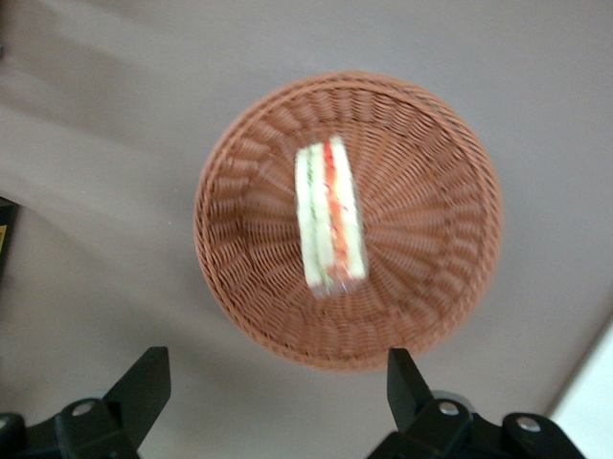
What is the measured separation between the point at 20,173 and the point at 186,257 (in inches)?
8.28

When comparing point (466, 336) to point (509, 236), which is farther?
point (466, 336)

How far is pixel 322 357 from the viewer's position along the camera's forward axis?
1.276 feet

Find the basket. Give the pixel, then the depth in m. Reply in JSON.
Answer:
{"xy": [240, 277], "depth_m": 0.397}

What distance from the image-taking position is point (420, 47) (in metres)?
0.367

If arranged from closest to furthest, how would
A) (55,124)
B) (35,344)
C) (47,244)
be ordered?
(55,124), (47,244), (35,344)

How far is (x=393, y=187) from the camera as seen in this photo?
0.380m

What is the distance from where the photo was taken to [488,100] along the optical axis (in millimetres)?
373

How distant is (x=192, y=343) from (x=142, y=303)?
0.255 feet

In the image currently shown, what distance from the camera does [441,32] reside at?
1.192 ft

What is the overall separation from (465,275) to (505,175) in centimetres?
11.7

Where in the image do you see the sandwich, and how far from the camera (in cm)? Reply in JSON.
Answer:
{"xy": [329, 214], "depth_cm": 30.8}

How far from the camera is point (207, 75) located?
38.6cm

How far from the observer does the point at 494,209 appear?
337 mm

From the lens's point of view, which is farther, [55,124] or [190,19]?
[55,124]

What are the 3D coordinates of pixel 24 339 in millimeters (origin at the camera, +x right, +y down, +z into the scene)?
(-358, 133, 465)

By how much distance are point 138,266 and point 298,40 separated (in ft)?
1.007

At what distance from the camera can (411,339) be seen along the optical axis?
37.9 centimetres

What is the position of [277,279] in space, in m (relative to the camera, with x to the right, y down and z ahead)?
(-0.035, 0.050, 0.411)
